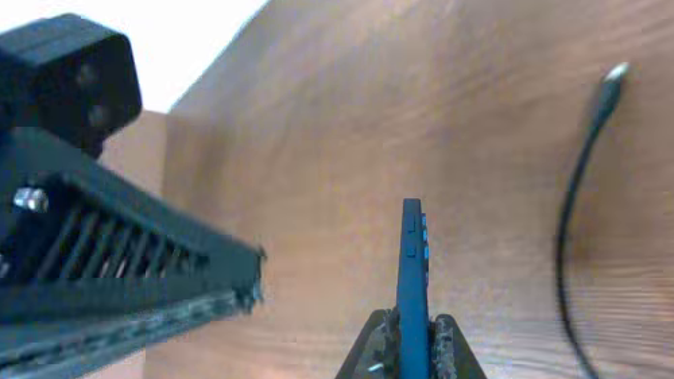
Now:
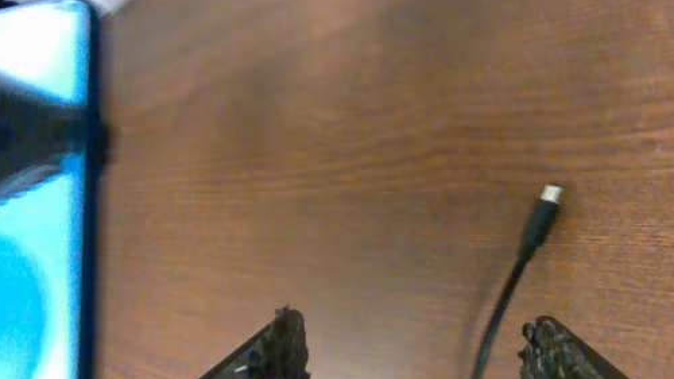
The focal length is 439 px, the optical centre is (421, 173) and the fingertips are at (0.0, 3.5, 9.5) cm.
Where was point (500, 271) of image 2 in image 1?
[573, 154]
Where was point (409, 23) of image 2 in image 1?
out of view
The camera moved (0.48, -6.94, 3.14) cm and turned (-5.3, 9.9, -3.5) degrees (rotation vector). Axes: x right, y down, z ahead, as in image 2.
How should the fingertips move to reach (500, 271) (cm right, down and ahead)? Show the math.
Match in image 1: (573, 154)
Lens distortion: small
Corrected for the turn = (573, 154) rotated by (5.3, -9.9, 3.5) degrees = (495, 121)
Parallax in y = 121 - 271 = -150 px
Pixels from centre = 121 - 173 = -52 px
Depth = (focal length * move down - pixels from centre * move ahead) / parallax = (439 * (-6.94) - (-52) * 3.14) / (-150) = (-3046.66 - (-163.28)) / (-150) = -2883.38 / (-150) = 19.2 cm
Right of the camera = (x - centre x) * depth / focal length = (500 - 421) * 19.2 / 439 = 3.5 cm
Down from the camera = (y - centre y) * depth / focal length = (271 - 173) * 19.2 / 439 = 4.3 cm
From the fingertips = (right, down, depth) - fingertips = (3.5, 4.3, 19.2) - (0.0, 3.5, 9.5) = (3.5, 0.8, 9.7) cm
Would closing now pinch that exact spot? no
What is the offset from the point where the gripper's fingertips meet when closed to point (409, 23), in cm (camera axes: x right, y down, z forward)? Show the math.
Match in image 1: out of view, so can't triangulate
Depth by eye: about 24.2 cm
Right of the camera = (x - centre x) * depth / focal length = (409 - 421) * 24.2 / 439 = -0.7 cm
Down from the camera = (y - centre y) * depth / focal length = (23 - 173) * 24.2 / 439 = -8.3 cm
From the fingertips = (right, down, depth) - fingertips = (-0.7, -8.3, 24.2) - (0.0, 3.5, 9.5) = (-0.7, -11.8, 14.7) cm
Would closing now pinch that exact spot? no
